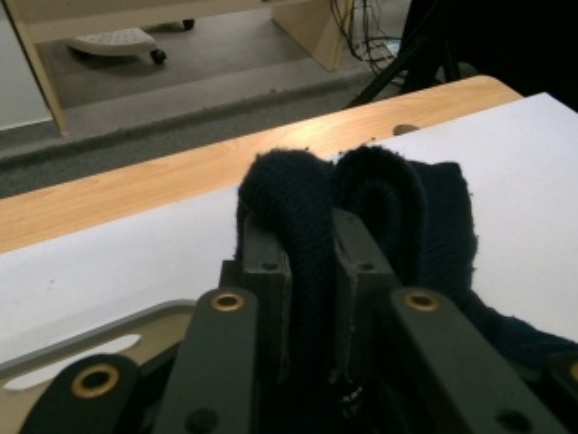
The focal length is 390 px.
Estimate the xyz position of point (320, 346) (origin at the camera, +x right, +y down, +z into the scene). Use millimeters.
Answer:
(7, 30, 90)

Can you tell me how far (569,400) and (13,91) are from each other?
1.487 meters

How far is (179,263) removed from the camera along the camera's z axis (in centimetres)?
37.1

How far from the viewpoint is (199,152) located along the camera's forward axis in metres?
0.500

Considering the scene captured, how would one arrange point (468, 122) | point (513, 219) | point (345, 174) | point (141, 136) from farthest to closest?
point (141, 136)
point (468, 122)
point (513, 219)
point (345, 174)

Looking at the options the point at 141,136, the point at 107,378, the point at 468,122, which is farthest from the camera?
the point at 141,136

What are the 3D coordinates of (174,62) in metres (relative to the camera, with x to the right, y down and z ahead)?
(-0.512, -0.686, 1.703)

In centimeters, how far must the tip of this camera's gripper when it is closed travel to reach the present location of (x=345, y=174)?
3.3

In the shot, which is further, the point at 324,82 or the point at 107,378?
the point at 324,82

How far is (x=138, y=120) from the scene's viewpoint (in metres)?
1.426

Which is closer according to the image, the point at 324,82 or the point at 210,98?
the point at 210,98

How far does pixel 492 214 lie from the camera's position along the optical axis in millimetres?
462

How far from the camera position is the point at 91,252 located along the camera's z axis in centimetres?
36.5

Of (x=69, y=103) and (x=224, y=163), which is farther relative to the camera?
(x=69, y=103)

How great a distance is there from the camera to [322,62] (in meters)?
1.803

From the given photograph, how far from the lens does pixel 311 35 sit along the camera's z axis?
1805 millimetres

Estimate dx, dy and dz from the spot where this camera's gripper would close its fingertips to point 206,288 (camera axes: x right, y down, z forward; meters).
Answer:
(-0.077, 0.059, 0.244)

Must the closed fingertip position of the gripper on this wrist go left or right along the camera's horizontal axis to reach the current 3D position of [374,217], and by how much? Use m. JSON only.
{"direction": "right", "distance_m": 0.026}

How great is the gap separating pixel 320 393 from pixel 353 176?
0.069 m

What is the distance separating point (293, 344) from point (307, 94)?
1.655 m

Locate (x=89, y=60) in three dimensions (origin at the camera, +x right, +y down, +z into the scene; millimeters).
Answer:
(-874, -684, 1643)

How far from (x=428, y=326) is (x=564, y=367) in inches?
0.77

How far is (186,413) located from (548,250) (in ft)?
1.582

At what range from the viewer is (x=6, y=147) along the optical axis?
1.251 metres

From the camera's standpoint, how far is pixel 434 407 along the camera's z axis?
57 mm

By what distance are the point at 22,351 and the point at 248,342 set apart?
0.329 metres

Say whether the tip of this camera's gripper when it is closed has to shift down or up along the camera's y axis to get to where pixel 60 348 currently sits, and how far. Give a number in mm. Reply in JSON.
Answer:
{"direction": "down", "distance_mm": 71}
